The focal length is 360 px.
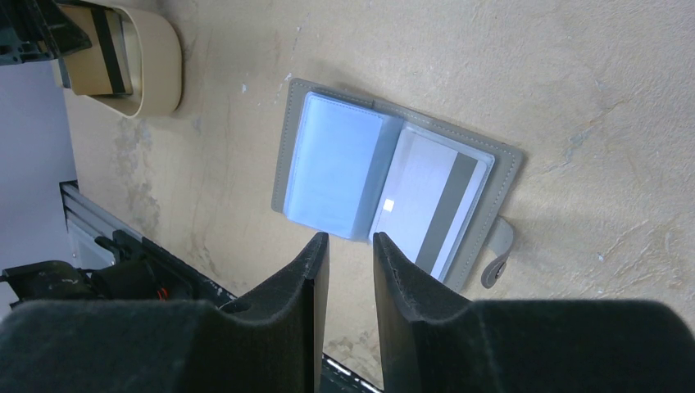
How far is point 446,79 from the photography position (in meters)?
0.214

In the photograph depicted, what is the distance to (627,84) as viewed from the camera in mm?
167

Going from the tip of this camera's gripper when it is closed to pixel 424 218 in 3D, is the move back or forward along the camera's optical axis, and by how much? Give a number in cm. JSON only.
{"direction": "forward", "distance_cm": 8.3}

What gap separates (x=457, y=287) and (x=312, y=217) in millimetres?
111

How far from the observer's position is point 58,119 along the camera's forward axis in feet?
1.911

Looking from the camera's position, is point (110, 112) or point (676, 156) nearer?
point (676, 156)

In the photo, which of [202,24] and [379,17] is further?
[202,24]

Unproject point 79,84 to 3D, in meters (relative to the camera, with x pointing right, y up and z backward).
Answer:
(-0.286, 0.123, -0.365)

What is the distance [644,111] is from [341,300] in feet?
0.791

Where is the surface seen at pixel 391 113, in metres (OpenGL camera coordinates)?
(0.024, 0.059, -0.234)

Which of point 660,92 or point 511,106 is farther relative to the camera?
point 511,106

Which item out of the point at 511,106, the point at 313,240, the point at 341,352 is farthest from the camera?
the point at 341,352

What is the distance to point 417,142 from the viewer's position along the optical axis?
8.81 inches

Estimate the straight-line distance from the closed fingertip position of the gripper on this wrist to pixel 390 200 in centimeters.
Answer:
9.9

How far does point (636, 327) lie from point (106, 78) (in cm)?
47.7

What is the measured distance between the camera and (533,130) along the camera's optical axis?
194 mm

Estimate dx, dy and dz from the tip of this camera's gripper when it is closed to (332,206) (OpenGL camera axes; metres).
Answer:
(-0.014, 0.012, -0.103)

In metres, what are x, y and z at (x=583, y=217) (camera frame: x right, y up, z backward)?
(0.124, -0.008, -0.190)

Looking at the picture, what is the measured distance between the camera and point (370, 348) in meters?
0.301

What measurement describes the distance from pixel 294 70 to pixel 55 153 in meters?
0.559

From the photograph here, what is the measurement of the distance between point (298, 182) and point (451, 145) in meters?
0.107

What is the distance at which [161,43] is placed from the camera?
341 mm

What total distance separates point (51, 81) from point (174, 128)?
0.350m

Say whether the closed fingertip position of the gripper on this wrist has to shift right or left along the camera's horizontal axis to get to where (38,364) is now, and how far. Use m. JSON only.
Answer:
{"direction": "left", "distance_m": 0.026}

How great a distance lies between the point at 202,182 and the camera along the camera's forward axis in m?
0.382

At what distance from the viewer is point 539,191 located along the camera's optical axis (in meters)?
0.200

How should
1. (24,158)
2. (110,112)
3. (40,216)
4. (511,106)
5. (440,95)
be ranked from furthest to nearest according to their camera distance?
(40,216)
(24,158)
(110,112)
(440,95)
(511,106)
